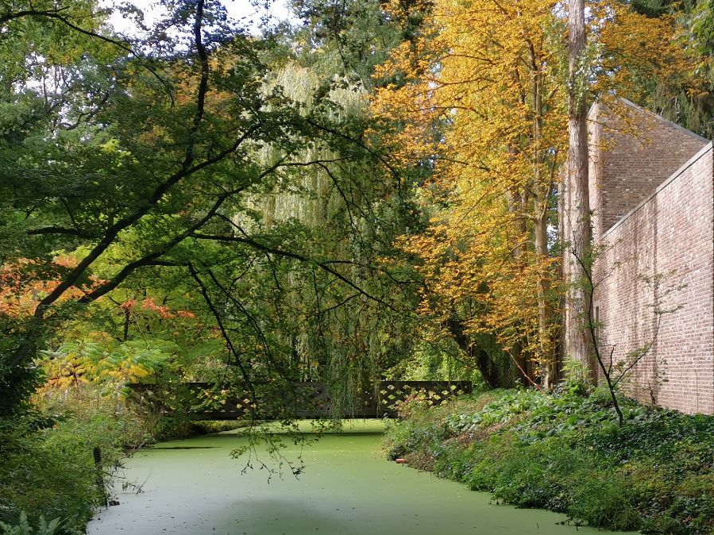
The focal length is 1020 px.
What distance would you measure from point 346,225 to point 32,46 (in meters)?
3.79

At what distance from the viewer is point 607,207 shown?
17586 millimetres

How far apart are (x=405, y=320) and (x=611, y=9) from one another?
8.19 metres

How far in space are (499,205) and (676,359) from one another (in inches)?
218

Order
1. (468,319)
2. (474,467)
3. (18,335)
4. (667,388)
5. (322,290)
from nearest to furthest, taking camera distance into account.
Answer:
(18,335), (322,290), (474,467), (667,388), (468,319)

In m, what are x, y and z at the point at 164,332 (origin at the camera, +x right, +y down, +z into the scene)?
(-2.90, 1.00, 15.99)

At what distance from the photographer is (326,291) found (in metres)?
10.1

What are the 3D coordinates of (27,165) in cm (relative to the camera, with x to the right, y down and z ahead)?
(-251, -78, 819)

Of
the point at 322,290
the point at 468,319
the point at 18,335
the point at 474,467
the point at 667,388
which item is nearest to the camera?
the point at 18,335

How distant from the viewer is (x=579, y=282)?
495 inches

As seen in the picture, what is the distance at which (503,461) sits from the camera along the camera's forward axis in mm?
10756

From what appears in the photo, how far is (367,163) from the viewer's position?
9129mm

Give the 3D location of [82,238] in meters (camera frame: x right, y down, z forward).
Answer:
(-2.30, -0.25, 9.00)

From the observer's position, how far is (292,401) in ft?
29.1

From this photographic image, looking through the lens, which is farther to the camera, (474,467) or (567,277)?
(567,277)

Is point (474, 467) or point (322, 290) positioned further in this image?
point (474, 467)

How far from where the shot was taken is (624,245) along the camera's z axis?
52.2 feet

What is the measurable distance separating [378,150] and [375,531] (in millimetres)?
3249

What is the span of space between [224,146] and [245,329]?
5.36 ft

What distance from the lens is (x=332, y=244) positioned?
11.2 m

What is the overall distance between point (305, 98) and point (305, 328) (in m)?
6.42

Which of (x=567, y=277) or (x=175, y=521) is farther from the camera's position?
(x=567, y=277)

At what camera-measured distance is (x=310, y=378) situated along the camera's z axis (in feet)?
40.5
